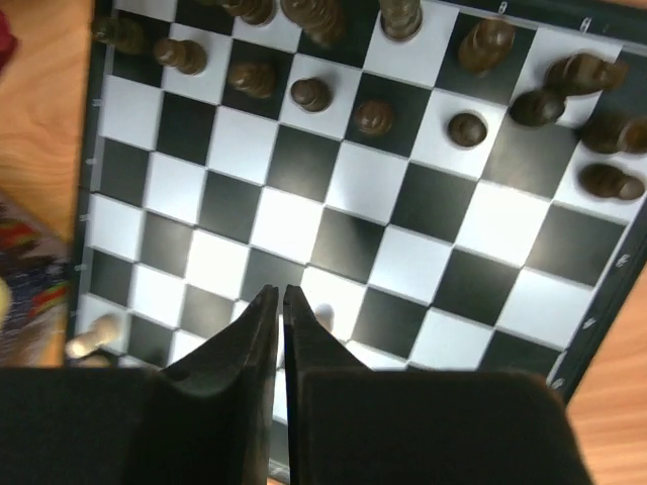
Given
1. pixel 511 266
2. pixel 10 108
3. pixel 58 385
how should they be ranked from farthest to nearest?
pixel 10 108 > pixel 511 266 > pixel 58 385

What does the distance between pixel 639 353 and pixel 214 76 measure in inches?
9.64

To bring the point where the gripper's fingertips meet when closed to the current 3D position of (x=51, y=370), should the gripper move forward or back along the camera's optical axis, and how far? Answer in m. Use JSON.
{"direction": "back", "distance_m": 0.116}

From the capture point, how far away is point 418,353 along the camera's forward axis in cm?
22.2

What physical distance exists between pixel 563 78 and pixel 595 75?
0.014 meters

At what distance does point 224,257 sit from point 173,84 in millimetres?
91

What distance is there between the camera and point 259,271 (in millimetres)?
228

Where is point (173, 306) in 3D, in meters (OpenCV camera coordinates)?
(-0.086, 0.037, 0.244)

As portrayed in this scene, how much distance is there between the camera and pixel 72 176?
0.835ft

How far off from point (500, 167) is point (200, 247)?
0.152 m

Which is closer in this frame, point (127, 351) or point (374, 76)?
point (374, 76)

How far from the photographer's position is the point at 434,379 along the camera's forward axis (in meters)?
0.034

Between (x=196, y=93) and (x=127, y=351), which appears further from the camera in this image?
(x=127, y=351)

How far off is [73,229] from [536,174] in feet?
0.803

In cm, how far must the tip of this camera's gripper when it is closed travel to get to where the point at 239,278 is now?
8.8

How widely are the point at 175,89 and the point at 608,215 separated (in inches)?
8.09

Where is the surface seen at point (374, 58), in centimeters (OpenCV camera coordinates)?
(2.2, -8.0, 19.0)

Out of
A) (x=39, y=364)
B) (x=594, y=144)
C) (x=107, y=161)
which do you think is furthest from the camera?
(x=39, y=364)

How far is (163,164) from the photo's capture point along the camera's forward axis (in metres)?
0.223

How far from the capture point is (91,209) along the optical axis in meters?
0.239

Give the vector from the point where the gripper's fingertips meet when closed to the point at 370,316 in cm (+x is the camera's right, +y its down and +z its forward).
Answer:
(3.8, 1.9, 7.3)

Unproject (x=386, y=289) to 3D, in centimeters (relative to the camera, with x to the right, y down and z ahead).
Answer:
(3.1, 2.3, 21.6)

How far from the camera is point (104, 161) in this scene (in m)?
0.230

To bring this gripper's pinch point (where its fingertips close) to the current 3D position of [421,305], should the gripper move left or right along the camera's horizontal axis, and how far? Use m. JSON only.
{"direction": "right", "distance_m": 0.062}

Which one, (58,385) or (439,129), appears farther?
(439,129)

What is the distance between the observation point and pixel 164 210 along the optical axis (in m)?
0.230

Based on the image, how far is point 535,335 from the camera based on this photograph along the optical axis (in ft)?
0.684
